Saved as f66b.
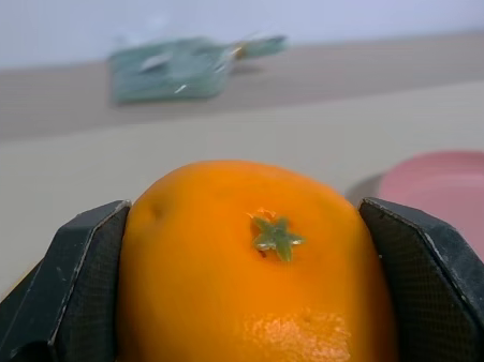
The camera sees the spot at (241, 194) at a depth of 3.5 inches.
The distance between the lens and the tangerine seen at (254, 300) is 2.8 inches.
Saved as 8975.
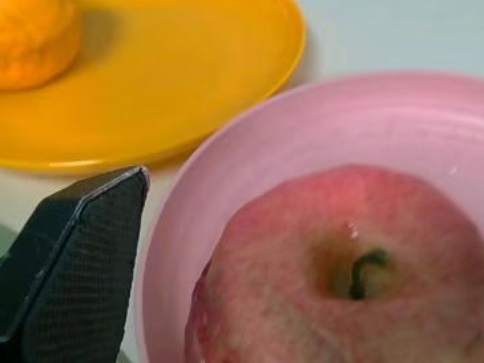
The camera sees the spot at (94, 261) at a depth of 3.0 inches.
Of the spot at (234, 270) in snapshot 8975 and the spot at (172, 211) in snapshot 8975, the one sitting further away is the spot at (172, 211) in snapshot 8975.
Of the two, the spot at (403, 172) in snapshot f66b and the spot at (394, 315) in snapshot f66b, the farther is the spot at (403, 172) in snapshot f66b.
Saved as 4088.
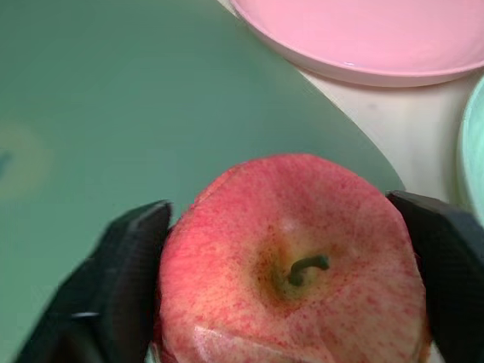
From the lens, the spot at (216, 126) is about 6.4 inches away.
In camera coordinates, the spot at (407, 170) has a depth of 6.1 inches.
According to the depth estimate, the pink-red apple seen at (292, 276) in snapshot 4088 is 2.8 inches from the camera.
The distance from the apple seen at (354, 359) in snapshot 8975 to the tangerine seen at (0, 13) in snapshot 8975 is 8.0 inches.
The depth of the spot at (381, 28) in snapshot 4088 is 7.6 inches.
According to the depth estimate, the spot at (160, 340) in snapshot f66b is 2.8 inches from the camera.
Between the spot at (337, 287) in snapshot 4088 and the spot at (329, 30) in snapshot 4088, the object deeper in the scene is the spot at (329, 30) in snapshot 4088.
